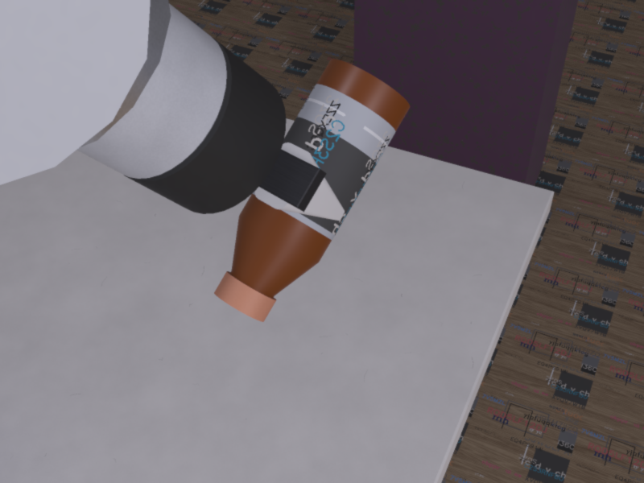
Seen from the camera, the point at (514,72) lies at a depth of 1.776 m.
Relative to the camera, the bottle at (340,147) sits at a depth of 0.437 m.
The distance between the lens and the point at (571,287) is 1.920 m.
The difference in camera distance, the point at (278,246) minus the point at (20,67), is 0.174 m.
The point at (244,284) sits 0.446 m from the camera.
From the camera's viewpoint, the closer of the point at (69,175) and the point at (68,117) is the point at (68,117).
